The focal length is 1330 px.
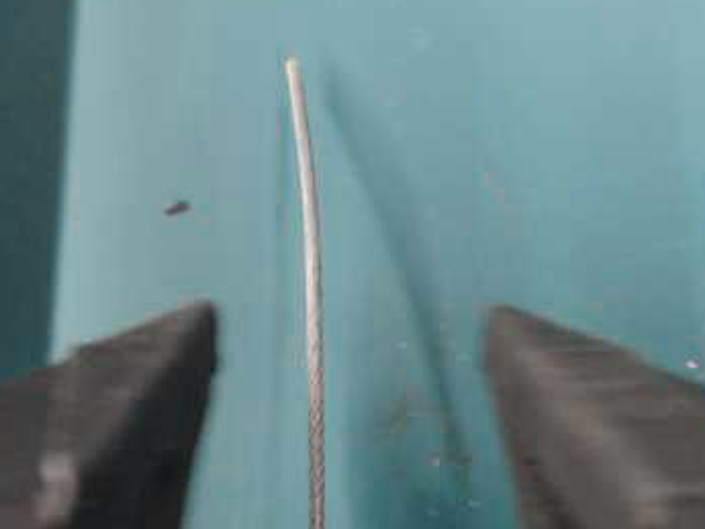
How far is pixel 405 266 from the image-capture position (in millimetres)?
202

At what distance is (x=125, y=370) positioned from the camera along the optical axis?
0.409ft

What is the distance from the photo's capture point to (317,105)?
210 millimetres

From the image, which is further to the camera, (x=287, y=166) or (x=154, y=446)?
(x=287, y=166)

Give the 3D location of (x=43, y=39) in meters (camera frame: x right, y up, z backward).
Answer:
(-0.050, 0.036, -0.214)

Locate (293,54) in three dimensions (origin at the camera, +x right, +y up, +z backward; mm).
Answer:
(-9, 34, -212)

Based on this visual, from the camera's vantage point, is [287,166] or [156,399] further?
[287,166]

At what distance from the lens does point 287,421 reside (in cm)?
19.6

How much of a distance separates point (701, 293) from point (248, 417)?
0.070 metres

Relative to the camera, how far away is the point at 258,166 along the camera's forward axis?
20.7 cm

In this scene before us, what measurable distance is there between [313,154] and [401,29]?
25mm

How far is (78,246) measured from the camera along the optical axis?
0.671ft

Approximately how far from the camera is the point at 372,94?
210 mm

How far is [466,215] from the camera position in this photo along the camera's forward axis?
0.668 feet

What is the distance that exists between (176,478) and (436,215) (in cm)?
8.1
